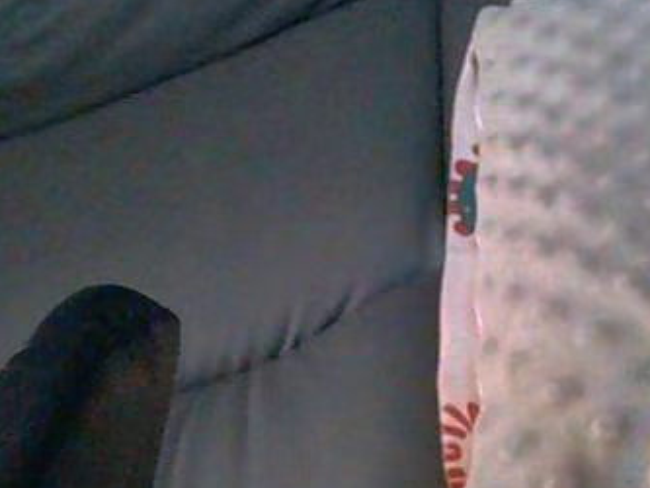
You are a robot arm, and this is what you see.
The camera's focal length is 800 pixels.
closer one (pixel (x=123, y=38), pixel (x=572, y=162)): pixel (x=572, y=162)
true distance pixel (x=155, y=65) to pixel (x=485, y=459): 48 cm
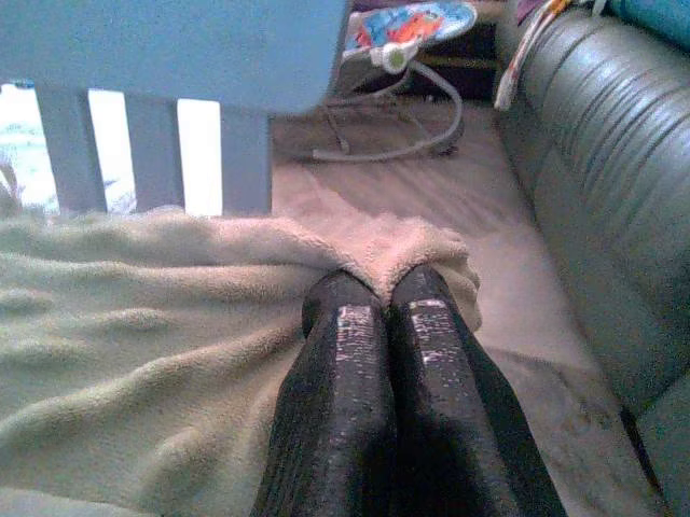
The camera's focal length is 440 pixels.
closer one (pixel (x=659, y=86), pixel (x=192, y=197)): pixel (x=192, y=197)
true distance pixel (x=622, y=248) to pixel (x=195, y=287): 58 cm
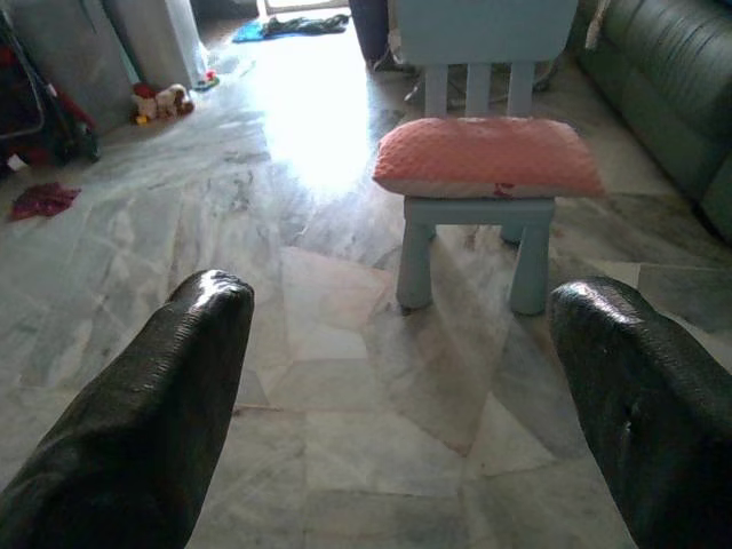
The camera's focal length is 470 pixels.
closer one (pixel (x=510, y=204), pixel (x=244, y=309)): pixel (x=244, y=309)
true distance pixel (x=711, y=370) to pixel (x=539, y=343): 99 cm
